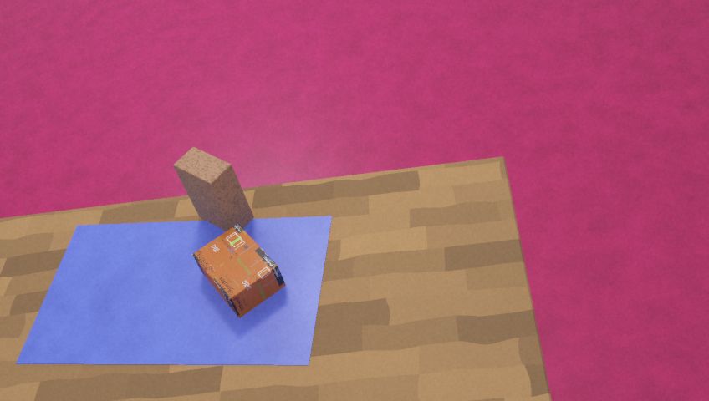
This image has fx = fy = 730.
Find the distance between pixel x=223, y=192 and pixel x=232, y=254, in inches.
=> 3.0
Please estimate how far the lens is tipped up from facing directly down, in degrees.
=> 43
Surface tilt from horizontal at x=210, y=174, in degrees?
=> 0
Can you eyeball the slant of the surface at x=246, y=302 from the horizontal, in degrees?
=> 90
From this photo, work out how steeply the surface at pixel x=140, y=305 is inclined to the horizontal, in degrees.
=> 0
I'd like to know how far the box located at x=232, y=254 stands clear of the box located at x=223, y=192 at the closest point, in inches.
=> 0.8
